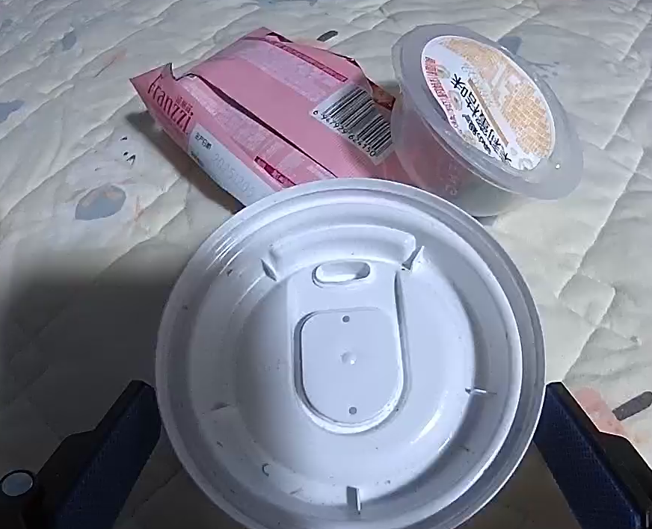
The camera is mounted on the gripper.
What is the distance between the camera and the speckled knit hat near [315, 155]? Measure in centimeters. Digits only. Can't see any speckled knit hat
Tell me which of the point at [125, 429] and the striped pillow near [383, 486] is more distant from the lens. Can't see any striped pillow
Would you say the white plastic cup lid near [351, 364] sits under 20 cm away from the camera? Yes
